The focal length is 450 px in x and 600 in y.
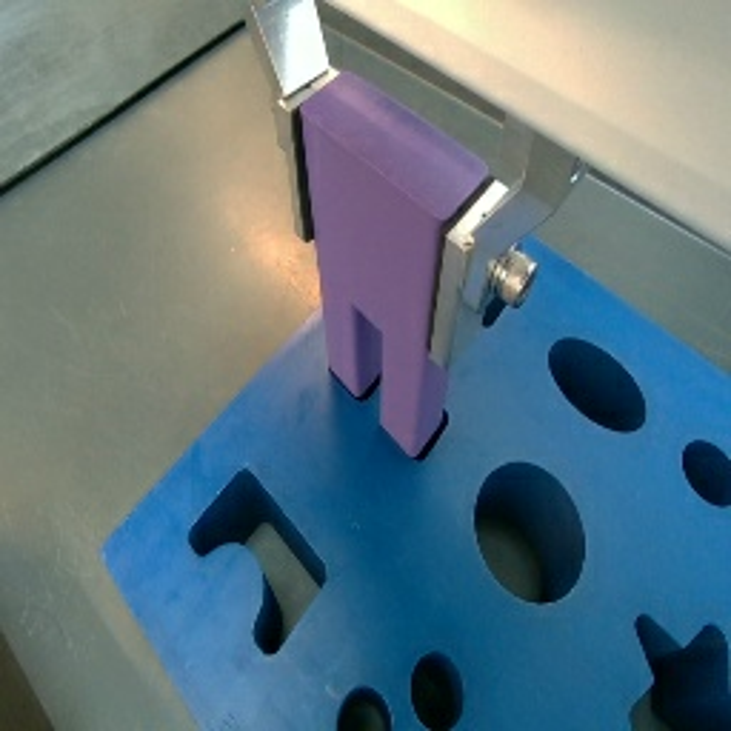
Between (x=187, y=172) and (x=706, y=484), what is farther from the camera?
(x=187, y=172)

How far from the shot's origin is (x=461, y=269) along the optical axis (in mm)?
107

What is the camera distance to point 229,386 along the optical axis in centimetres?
26.1

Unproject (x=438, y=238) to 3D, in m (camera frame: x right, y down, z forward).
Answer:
(0.020, -0.023, 0.108)

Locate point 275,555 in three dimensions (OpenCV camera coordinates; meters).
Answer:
(-0.041, 0.071, 0.221)

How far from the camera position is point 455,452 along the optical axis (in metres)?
0.19

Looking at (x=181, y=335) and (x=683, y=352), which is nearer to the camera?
(x=683, y=352)

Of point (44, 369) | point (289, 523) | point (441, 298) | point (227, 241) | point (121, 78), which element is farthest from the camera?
point (121, 78)

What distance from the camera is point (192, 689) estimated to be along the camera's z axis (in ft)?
0.50

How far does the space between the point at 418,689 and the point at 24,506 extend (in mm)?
210

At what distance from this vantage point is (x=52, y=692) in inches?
7.67

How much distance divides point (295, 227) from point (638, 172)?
10.8cm

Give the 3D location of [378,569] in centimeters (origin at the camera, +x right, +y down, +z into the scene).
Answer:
(0.8, 5.8, 16.9)

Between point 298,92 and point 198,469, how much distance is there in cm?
12.0

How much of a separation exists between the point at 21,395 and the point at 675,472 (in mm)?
340

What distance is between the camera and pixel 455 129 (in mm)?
357

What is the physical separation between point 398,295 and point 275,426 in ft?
0.29

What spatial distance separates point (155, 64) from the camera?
38.7 centimetres

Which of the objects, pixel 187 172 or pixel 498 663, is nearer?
pixel 498 663

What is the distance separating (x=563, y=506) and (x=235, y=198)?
267mm

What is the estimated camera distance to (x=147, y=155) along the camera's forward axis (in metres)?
0.35

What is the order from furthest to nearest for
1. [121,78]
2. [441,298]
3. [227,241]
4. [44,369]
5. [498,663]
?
[121,78] → [227,241] → [44,369] → [498,663] → [441,298]

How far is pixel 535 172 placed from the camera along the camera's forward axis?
0.311 feet
